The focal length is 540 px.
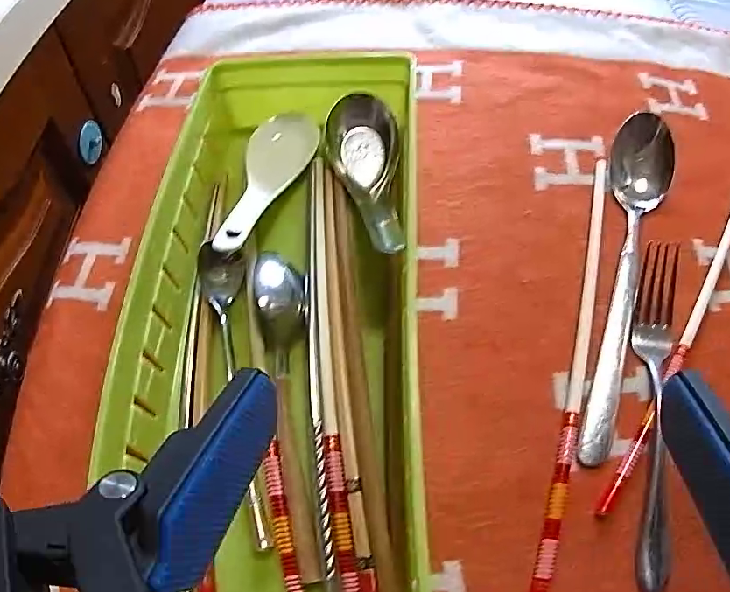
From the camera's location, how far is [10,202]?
0.324 meters

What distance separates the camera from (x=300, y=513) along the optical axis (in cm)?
19.5

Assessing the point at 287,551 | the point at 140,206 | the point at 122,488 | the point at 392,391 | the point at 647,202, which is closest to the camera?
the point at 122,488

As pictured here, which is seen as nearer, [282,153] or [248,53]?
[282,153]

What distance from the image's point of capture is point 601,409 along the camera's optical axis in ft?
0.688

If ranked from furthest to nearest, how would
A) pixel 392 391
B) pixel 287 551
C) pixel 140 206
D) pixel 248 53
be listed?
1. pixel 248 53
2. pixel 140 206
3. pixel 392 391
4. pixel 287 551

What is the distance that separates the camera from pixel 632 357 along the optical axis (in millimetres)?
222

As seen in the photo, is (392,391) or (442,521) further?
(392,391)

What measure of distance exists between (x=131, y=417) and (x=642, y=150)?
28.5 cm

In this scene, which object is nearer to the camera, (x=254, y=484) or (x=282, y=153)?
(x=254, y=484)

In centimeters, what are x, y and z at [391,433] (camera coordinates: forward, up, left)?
(21.1, -5.5, -0.9)

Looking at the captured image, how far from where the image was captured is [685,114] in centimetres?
30.1

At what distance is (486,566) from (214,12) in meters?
0.426

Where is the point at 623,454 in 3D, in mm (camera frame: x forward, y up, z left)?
(201, -69, -105)

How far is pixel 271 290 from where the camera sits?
0.779 ft

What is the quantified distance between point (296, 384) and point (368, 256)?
71 mm

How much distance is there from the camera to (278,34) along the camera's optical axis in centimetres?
36.5

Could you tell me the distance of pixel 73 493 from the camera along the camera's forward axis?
0.207 metres

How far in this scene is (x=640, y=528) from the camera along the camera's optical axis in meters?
0.183

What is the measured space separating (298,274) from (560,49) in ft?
0.833

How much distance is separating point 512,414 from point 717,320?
118mm

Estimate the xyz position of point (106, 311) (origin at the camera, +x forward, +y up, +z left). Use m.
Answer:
(0.254, -0.011, 0.133)

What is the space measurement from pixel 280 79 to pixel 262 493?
8.50 inches
